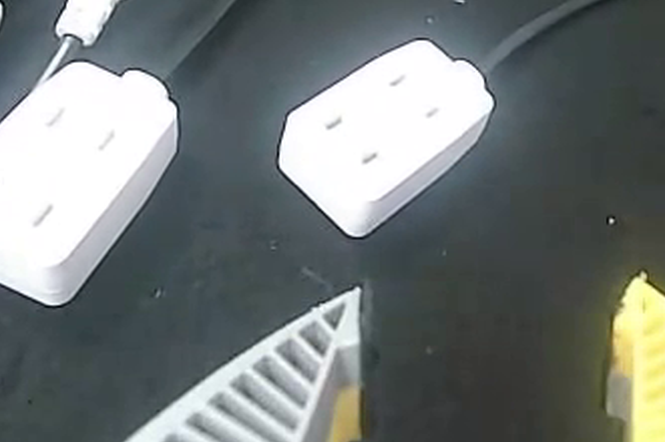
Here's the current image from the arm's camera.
### Tell me the actual length of the smaller outlet block seen at (384, 135).
around 5.4cm

### Would a 2cm slot accommodate the smaller outlet block seen at (384, 135) widthwise? Yes or no?
no

### From the smaller outlet block seen at (384, 135), how far is the three-way outlet block seen at (51, 177)?
About 7.1cm apart.

### what is distance of the smaller outlet block seen at (384, 135) to the camera
Maybe 21.2cm.

### What distance separates the three-way outlet block seen at (51, 177) from the camera?
Looks like 18.6cm.

